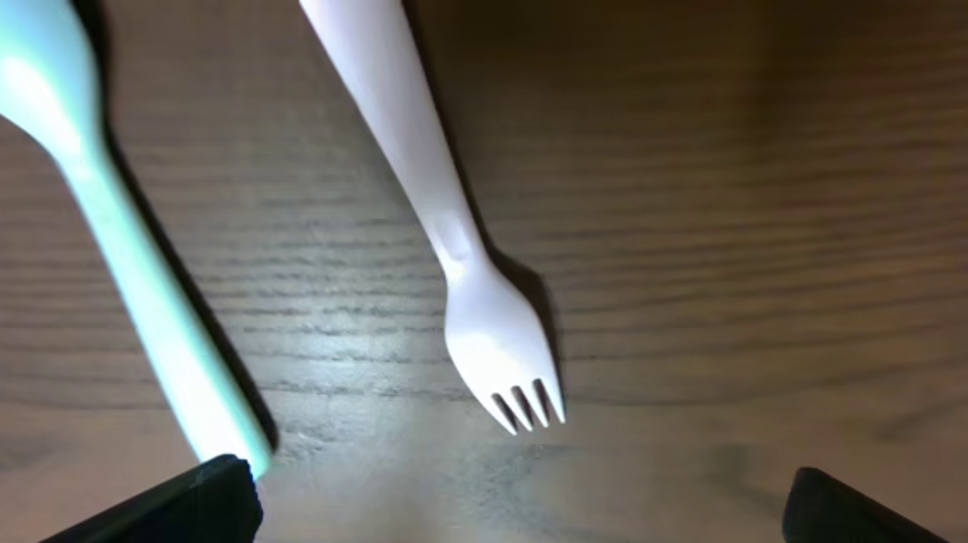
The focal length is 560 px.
Tell me the sideways offset of the light blue spoon relative to the end effector. Give it in m.
0.105 m to the left
How much should the hand move up or down, in its own frame, to line up with the pale fork at (495, 340)? Give it in m.
0.001 m up
How far ahead of the fingertips is the light blue spoon, measured along the gripper's pointing direction? Give it in m.
0.059 m
Give the depth of the pale fork at (495, 340) relative to the camera. Give it in m.
0.148 m
The light blue spoon: how far above or below the gripper axis, as the wrist camera sees it? Give it in m.
0.068 m up
Q: lateral offset of the pale fork at (495, 340) from the end effector's fingertips. Give it in m.
0.005 m to the left
